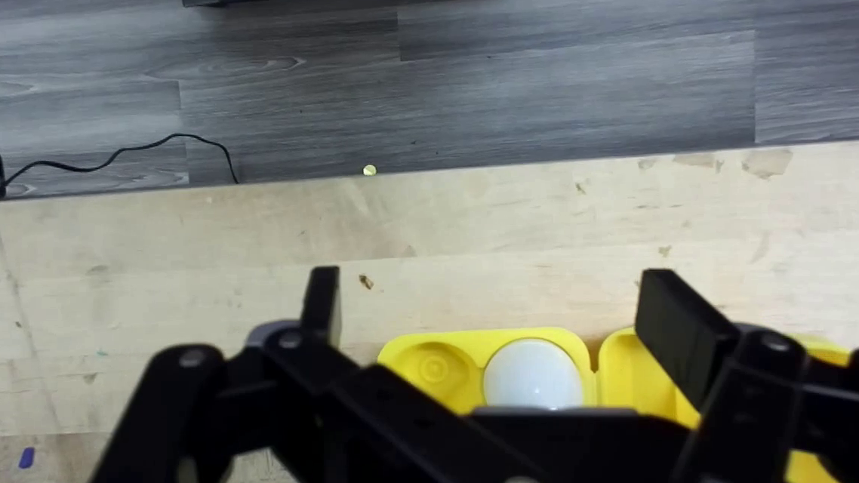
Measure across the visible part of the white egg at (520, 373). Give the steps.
True size: about 4.3 cm
Opposite edges: (484, 373), (578, 373)
Size in pixels = 578 - 484 = 94 px
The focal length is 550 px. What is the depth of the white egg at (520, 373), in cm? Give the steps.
Distance = focal length * true size / size in pixels = 550 * 4.3 / 94 = 25.2 cm
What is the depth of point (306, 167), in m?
1.240
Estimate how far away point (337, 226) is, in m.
0.295
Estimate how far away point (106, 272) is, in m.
0.309
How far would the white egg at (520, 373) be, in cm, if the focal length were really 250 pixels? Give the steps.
Distance = focal length * true size / size in pixels = 250 * 4.3 / 94 = 11.4 cm
